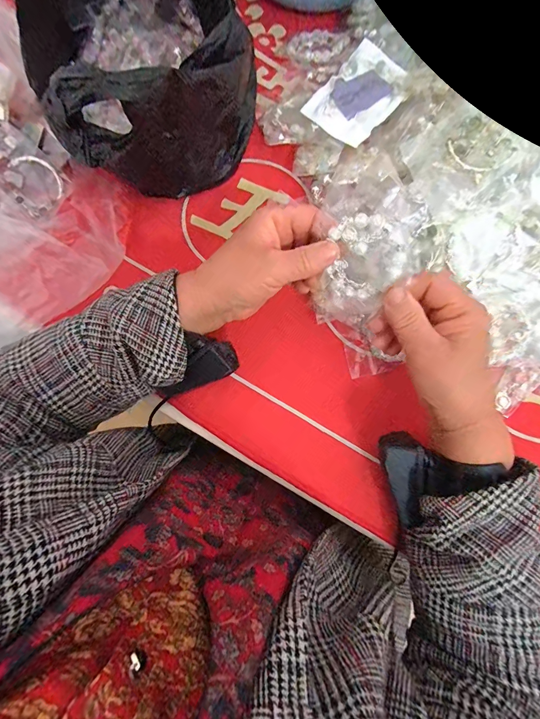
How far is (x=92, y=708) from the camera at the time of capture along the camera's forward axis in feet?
0.417

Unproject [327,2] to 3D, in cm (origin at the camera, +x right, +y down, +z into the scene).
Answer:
(6.3, -39.7, 36.5)

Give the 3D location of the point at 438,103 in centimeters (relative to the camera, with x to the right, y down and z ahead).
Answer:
(15.1, -23.0, 29.5)

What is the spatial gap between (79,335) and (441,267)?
31.4 cm

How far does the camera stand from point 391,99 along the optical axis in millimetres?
319

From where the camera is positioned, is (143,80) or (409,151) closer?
(143,80)

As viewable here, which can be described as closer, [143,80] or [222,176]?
[143,80]

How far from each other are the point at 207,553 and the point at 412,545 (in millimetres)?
164

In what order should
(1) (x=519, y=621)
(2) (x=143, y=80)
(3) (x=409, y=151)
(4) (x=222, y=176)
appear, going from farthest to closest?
(4) (x=222, y=176) → (3) (x=409, y=151) → (1) (x=519, y=621) → (2) (x=143, y=80)

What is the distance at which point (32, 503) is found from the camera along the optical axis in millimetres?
191

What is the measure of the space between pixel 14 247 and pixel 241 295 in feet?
0.679

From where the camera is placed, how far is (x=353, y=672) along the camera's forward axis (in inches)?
6.71

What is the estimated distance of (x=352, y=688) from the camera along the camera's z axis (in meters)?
0.162

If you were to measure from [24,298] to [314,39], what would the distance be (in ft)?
1.395

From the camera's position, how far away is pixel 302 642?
0.559ft

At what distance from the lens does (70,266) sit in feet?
0.956

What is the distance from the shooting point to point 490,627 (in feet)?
0.719

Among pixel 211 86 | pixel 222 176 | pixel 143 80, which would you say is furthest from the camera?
pixel 222 176

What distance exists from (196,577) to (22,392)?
0.626 feet

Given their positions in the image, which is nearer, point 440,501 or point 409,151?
point 440,501

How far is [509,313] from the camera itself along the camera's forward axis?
0.973 feet

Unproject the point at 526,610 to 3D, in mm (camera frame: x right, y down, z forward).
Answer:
(167, 164, 214)

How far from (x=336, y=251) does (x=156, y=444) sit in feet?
0.844
